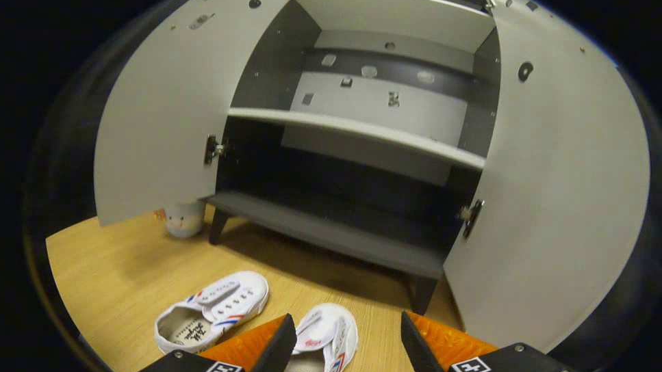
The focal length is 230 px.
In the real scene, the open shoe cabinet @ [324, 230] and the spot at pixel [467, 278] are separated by 9 inches, point to point.
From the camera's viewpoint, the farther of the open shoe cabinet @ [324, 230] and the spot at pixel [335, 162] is the spot at pixel [335, 162].
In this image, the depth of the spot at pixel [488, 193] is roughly 9 inches.
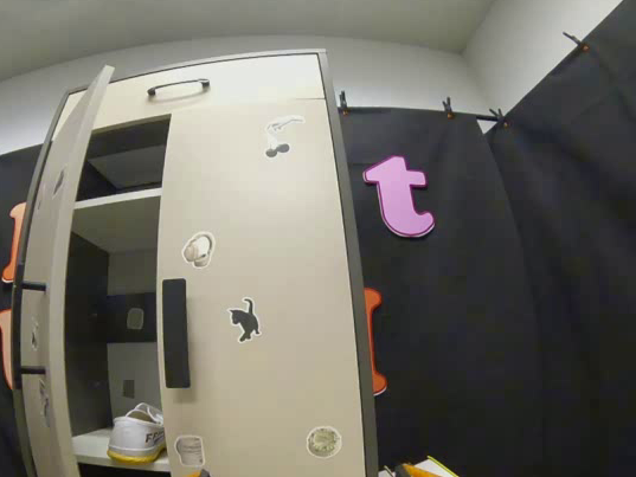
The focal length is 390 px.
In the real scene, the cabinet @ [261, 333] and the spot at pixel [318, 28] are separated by 84 inches, point to point.
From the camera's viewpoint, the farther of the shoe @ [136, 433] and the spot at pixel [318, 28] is the spot at pixel [318, 28].
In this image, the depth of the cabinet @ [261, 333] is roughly 18 inches.
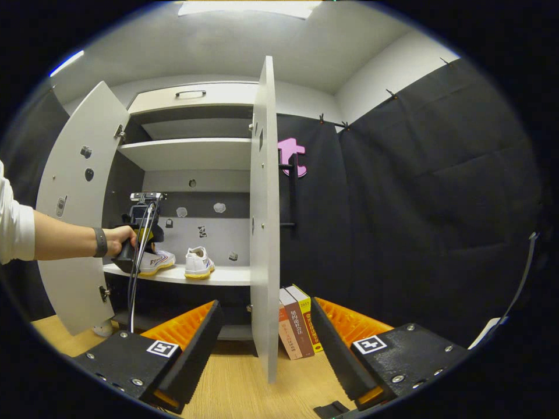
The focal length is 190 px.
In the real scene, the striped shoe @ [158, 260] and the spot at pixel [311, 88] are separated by 97 inches, point to point.
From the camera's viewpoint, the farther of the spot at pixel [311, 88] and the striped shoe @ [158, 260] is the spot at pixel [311, 88].
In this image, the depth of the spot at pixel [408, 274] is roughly 26 inches.
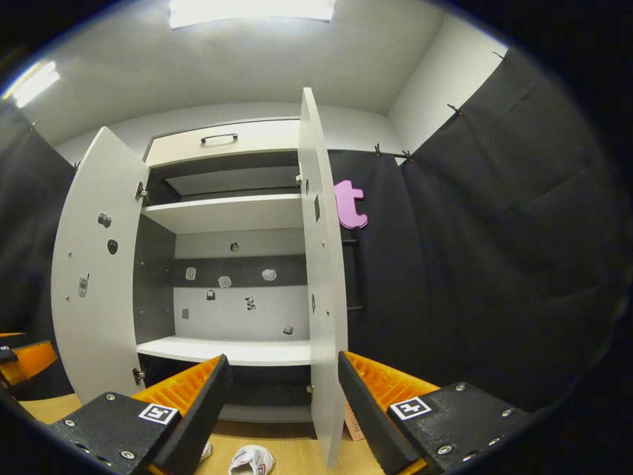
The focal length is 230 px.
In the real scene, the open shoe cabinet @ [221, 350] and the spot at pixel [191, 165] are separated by 25 inches, point to point.
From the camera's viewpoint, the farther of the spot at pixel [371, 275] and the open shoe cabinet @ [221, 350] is the spot at pixel [371, 275].
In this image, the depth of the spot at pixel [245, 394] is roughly 20 inches.
